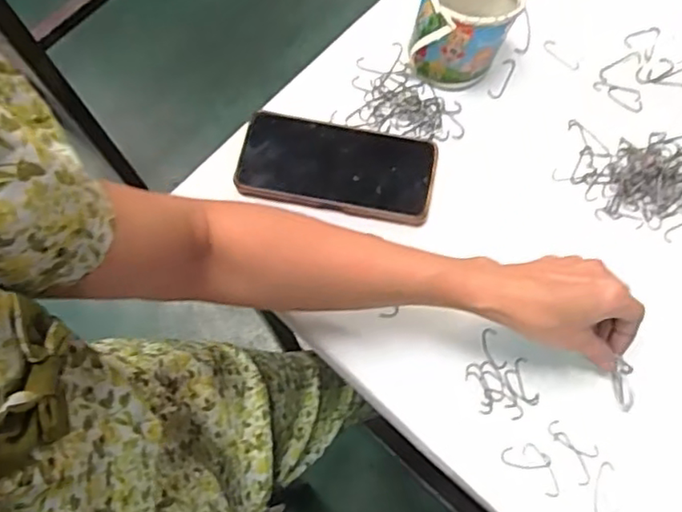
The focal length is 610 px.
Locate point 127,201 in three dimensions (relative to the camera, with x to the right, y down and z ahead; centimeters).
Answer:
(-12.2, -3.1, 35.2)

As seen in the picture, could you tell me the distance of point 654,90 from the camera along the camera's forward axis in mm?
565

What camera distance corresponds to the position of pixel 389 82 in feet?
1.879

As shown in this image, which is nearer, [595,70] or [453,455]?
[453,455]

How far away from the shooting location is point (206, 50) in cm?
163.8

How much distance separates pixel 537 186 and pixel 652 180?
0.101 m

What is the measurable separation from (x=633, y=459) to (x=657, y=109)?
0.315 metres

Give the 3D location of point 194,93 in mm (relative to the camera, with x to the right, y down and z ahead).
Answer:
(-395, -439, 1662)

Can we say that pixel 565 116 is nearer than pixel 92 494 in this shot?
No

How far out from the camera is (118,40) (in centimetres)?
159.6

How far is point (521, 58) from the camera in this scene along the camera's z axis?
0.579 m

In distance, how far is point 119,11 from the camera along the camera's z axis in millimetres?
1574

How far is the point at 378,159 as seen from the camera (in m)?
0.533

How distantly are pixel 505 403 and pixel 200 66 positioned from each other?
55.82 inches

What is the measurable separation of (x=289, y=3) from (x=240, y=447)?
1.375 m

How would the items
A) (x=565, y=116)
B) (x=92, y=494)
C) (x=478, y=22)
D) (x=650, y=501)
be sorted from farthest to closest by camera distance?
(x=565, y=116) → (x=478, y=22) → (x=650, y=501) → (x=92, y=494)

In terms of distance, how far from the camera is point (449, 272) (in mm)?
413

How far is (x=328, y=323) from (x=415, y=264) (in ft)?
0.374

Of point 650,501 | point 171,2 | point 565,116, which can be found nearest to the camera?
point 650,501

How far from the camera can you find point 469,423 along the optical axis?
1.544 feet

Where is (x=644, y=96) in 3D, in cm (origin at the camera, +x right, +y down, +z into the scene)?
(28.2, -14.8, 56.3)

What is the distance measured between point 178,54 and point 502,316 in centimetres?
144.8

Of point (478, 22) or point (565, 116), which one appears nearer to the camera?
point (478, 22)
